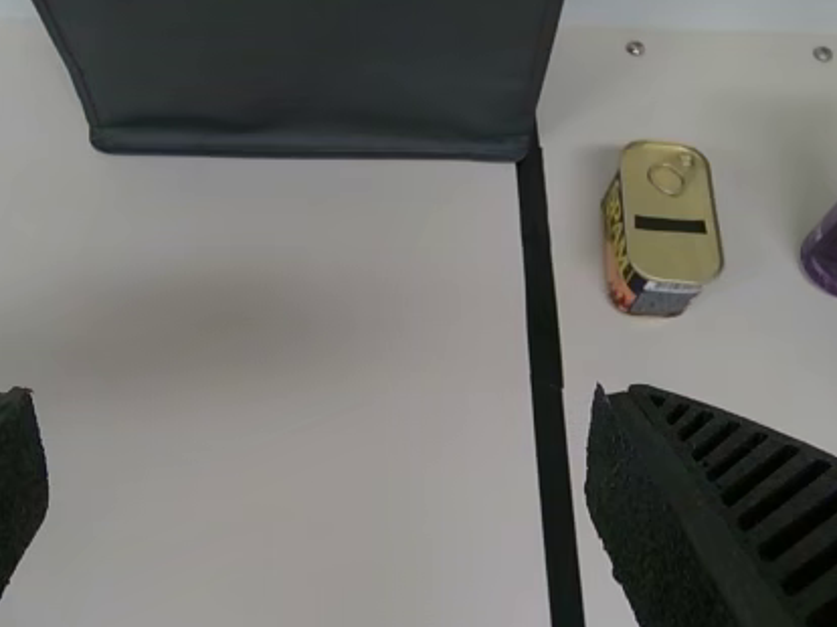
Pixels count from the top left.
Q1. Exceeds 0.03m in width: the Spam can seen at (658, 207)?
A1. Yes.

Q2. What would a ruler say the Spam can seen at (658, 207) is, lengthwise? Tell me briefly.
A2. Around 0.110m, longest side.

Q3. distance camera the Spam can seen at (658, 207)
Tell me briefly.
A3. About 0.475m.

